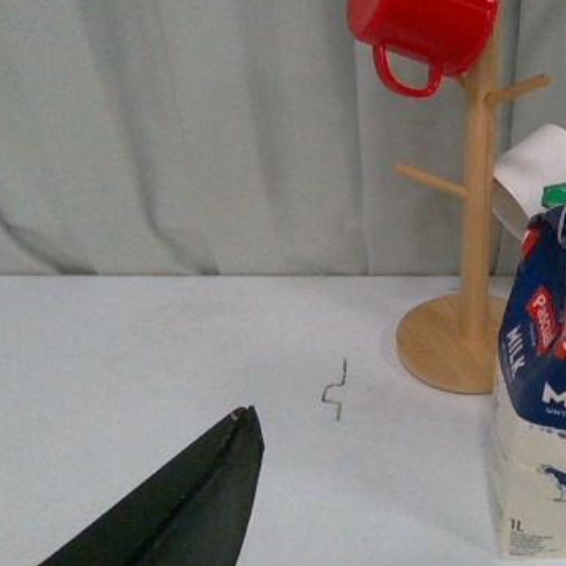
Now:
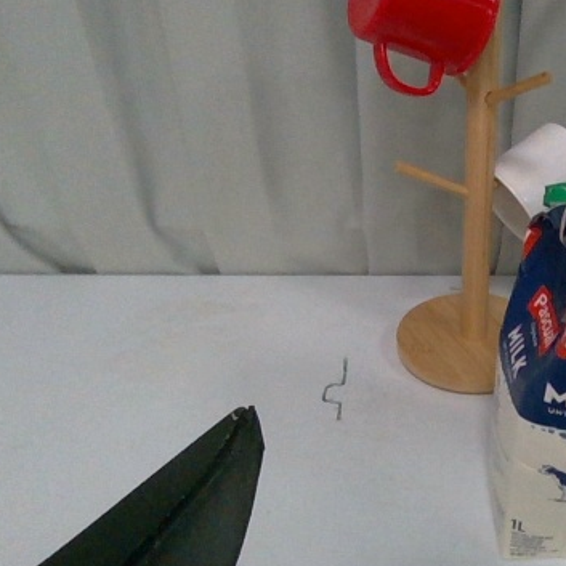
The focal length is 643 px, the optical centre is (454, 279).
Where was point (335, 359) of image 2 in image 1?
[335, 360]
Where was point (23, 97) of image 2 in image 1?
[23, 98]
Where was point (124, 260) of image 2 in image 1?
[124, 261]
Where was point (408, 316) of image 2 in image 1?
[407, 317]
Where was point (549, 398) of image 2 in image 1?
[547, 398]
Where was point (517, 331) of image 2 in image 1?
[515, 331]
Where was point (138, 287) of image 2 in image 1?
[138, 288]
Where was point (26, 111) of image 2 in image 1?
[26, 112]
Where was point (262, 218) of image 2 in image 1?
[261, 219]
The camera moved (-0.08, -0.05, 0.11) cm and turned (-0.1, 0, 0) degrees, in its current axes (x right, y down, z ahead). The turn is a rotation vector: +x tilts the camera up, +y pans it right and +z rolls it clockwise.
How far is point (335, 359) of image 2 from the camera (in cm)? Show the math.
In image 1: (335, 360)
Lens distortion: small
With the camera's turn undone = (335, 360) rotated by (0.1, 0, 0) degrees = (335, 359)
Parallax in x = 335 − 335 = 0 px, too small to triangulate
Depth by eye ≈ 52.4 cm
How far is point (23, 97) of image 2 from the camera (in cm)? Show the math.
In image 1: (23, 98)
Lens distortion: too large to triangulate
Depth by eye ≈ 50.5 cm
